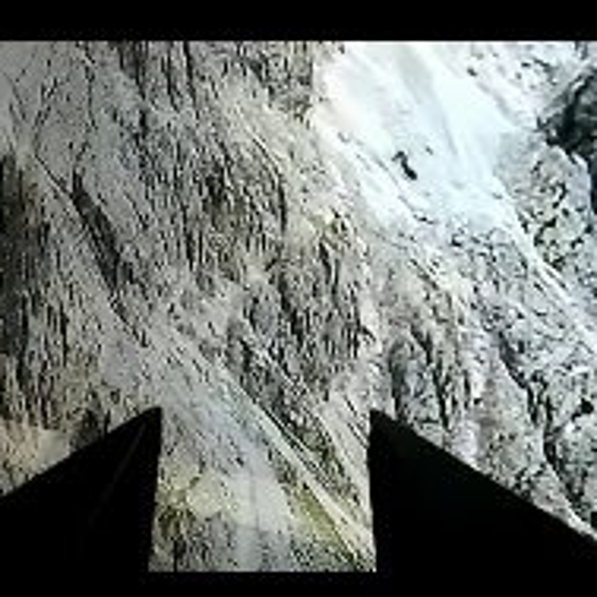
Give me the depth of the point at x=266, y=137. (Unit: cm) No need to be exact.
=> 40
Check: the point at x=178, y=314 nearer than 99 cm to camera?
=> Yes
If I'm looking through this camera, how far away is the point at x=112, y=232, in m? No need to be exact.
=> 0.43
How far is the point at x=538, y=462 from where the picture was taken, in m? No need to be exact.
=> 0.36
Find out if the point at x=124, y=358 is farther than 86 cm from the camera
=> No
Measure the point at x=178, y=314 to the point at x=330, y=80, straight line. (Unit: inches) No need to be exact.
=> 6
